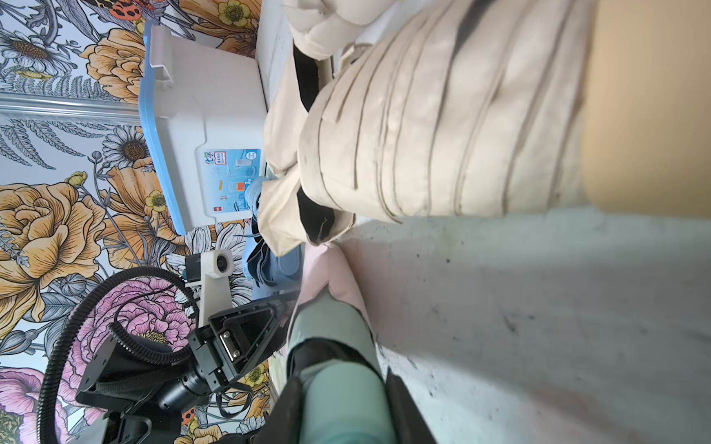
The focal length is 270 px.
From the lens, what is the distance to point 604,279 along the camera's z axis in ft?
0.25

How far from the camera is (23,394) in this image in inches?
22.93

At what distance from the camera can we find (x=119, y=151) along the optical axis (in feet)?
2.37

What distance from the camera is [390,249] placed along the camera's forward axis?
171 millimetres

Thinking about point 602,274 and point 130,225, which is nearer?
point 602,274

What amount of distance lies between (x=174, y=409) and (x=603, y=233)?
415 millimetres

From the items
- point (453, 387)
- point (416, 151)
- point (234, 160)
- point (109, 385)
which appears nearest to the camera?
point (416, 151)

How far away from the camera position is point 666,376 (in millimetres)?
67

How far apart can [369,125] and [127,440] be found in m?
0.42

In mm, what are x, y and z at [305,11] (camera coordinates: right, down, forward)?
(-27, -103, 147)

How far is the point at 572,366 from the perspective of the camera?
0.276ft

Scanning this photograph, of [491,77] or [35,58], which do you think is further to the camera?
[35,58]

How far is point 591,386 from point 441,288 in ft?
0.20

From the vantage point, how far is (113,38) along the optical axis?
542 mm

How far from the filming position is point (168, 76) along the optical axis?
0.40 metres

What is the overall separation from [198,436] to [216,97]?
2.594ft

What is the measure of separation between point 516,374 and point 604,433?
1.00 inches

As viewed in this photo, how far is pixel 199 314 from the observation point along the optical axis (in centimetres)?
30.1

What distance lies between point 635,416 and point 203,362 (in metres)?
0.32

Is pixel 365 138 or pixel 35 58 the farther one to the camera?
pixel 35 58

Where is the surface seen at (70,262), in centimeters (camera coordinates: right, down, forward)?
(-70.5, 9.4, 64.9)

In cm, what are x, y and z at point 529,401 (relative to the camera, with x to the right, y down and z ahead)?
(6.1, 5.9, 9.7)

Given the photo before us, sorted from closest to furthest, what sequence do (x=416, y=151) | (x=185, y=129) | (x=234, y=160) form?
(x=416, y=151), (x=185, y=129), (x=234, y=160)
